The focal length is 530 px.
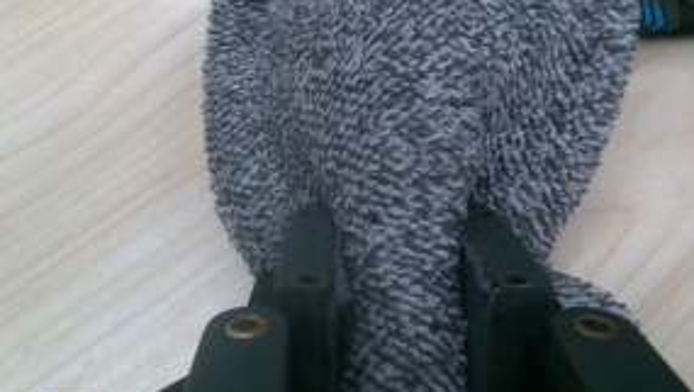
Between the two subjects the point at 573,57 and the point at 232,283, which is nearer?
the point at 573,57

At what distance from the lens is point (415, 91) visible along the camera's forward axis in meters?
0.087

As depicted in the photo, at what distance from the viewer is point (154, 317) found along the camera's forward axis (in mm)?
140

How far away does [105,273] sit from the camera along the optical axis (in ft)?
0.476

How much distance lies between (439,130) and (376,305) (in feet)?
0.095

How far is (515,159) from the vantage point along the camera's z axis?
0.092 m

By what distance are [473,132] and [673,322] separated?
3.48 inches

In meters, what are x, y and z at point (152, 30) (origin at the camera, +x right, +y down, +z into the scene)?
(-0.064, -0.054, 0.174)

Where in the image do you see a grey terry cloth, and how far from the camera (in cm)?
(434, 101), 8.5 cm

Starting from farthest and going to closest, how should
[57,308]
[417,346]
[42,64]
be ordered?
[42,64] → [57,308] → [417,346]

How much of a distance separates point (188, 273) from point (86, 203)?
0.128 ft

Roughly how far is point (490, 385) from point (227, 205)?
0.065 m

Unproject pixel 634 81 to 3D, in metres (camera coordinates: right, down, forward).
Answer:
(0.084, -0.034, 0.156)

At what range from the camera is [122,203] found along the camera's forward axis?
0.152 m

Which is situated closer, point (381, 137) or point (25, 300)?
point (381, 137)

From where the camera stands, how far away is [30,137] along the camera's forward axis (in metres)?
0.162

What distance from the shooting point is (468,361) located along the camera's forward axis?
0.077 m

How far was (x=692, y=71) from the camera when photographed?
0.157m
